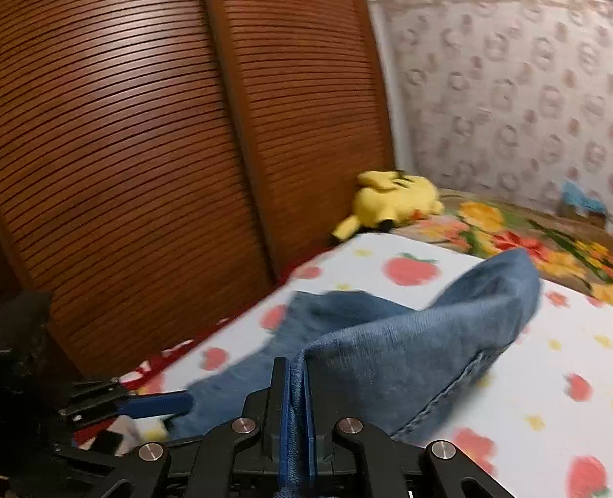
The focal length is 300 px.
From where this photo was taken, how far away is the spot at (395, 222), in meters?
0.969 metres
Say whether the spot at (294, 171) is located less than 2 metres from the camera that shot this. (Y/N)
Y
What's the extra depth of the spot at (380, 126) beyond the spot at (154, 182), in meters?
0.495 metres
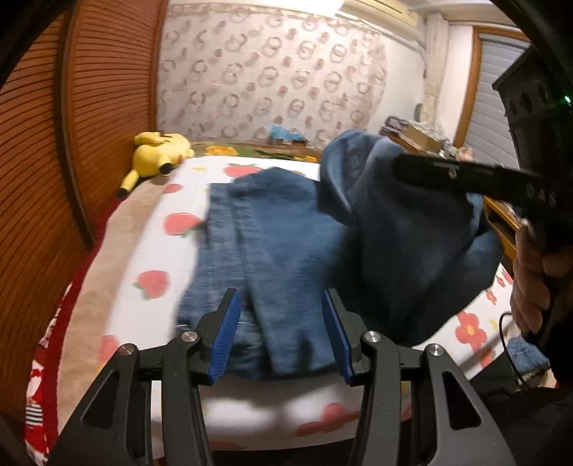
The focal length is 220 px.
From where this photo was taken, how far away is the spot at (96, 195), in meters?
0.533 metres
Say whether the spot at (123, 115) is located less than 0.3 metres from the camera that shot this. (Y/N)
N
What's the extra depth of the spot at (360, 75) beyond the spot at (165, 159), in meters?
0.804 metres
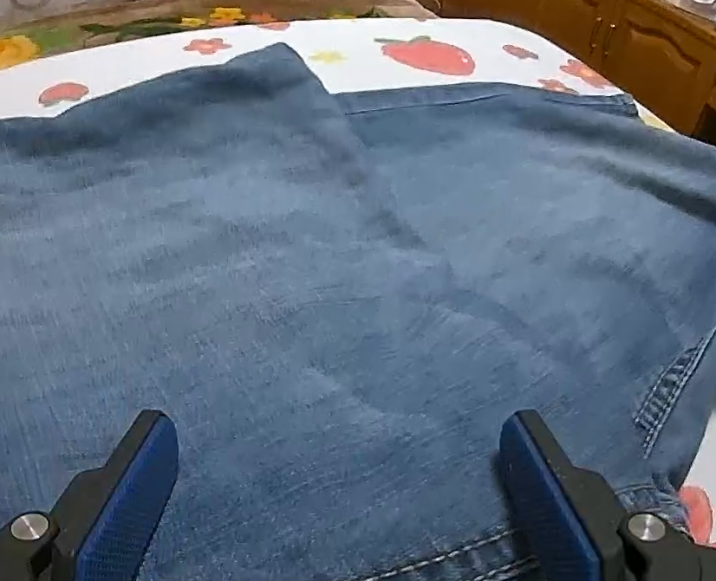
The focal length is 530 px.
From where this photo was taken, how far away is the spot at (581, 541), in meters?
0.074 metres
Say whether the spot at (560, 225) is located less than 0.09 metres from the camera that shot this. (Y/N)
N
What's the extra depth of the spot at (361, 238) beyond the spot at (37, 355), in meters?
0.061 metres
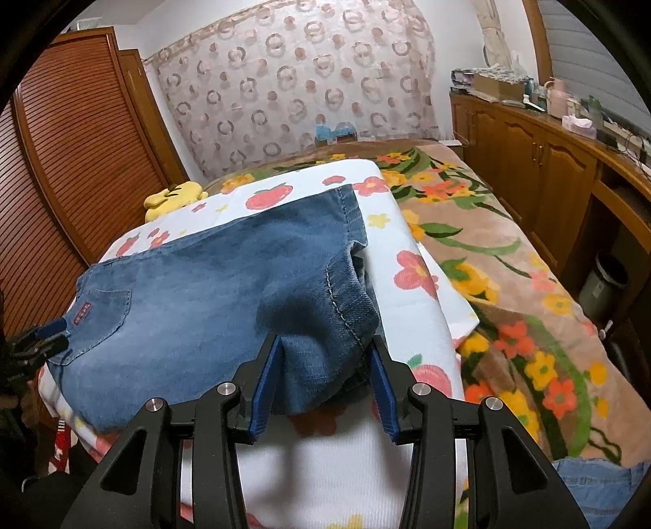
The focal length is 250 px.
From where this photo was taken, how far away is the spot at (492, 325), in meters?
0.377 metres
Say whether the spot at (329, 206) is located less than 0.6 metres from the camera that shot this. (Y/N)
Y
What's the extra depth of the spot at (359, 123) beyond the spot at (357, 395), in meters?
1.548 metres
